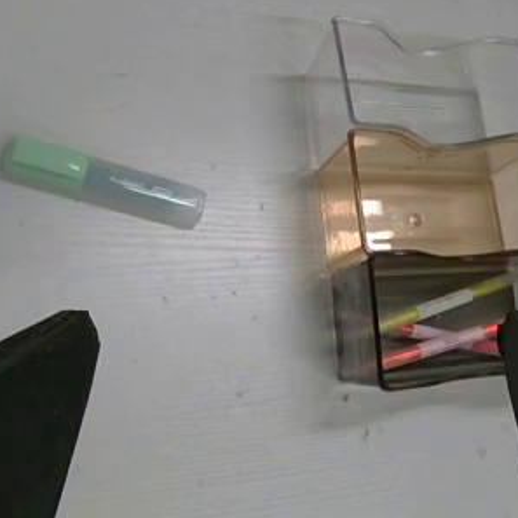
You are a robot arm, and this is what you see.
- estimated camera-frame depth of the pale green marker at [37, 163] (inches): 15.2
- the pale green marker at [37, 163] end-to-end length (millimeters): 116
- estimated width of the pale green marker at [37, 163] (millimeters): 26
